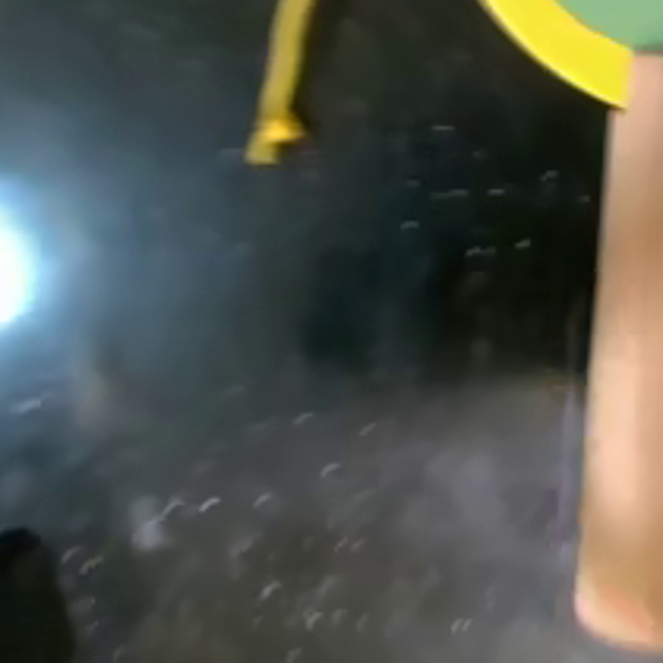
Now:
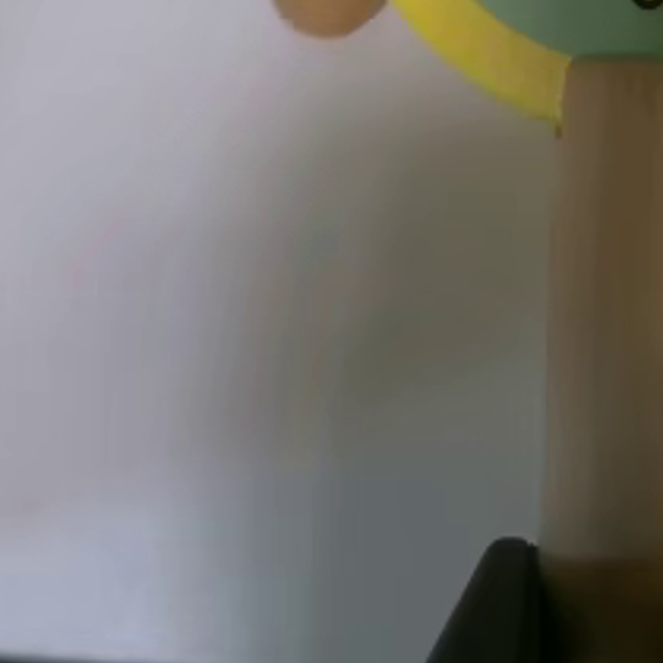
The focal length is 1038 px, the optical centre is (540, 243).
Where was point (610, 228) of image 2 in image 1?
moved
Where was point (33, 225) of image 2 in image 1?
out of view
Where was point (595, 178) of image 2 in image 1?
moved
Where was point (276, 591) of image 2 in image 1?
out of view
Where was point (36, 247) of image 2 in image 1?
out of view
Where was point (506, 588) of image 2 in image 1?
on the gripper
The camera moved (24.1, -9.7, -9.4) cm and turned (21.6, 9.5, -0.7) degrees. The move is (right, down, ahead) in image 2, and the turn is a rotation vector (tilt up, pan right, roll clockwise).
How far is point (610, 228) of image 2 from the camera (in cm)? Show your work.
In image 1: it moved, so can't triangulate
Depth ≈ 7.6 cm
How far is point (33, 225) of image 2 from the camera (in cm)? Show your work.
In image 1: out of view, so can't triangulate
Depth ≈ 12.0 cm
